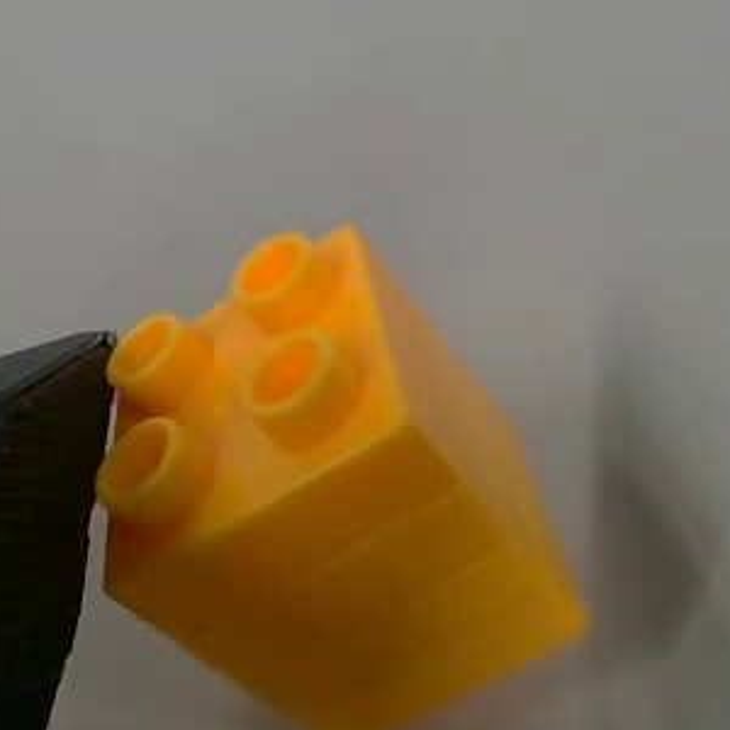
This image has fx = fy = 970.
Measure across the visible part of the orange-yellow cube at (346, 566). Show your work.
Physical span ≈ 5.0 cm
Edge pixels: (182, 319), (441, 708)
Span in pixels = √((441 - 182)² + (708 - 319)²) = 467 px
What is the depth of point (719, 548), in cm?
12.8
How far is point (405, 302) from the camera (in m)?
0.107
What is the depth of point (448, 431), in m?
0.091
